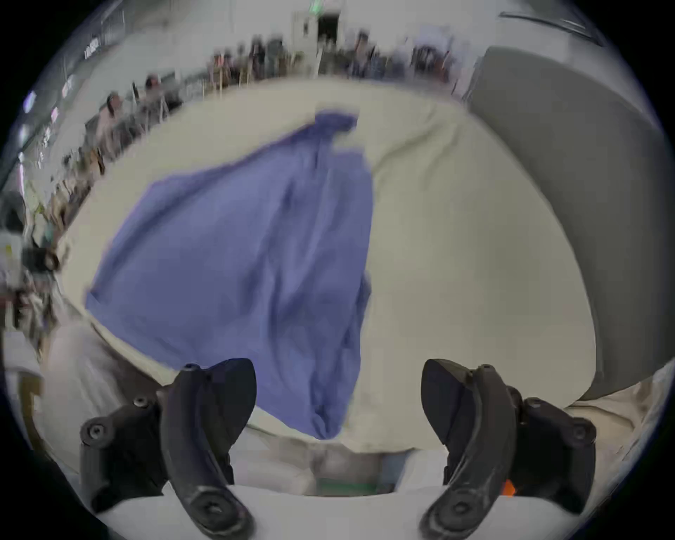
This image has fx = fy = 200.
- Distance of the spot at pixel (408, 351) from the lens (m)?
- Depth: 0.22 m.
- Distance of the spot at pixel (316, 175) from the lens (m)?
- Depth: 0.35 m.
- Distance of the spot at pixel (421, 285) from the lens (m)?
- Depth: 0.25 m.
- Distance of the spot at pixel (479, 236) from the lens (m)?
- Depth: 0.30 m.
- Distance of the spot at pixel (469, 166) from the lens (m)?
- Depth: 0.42 m.
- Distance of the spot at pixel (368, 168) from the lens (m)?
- Depth: 0.37 m.
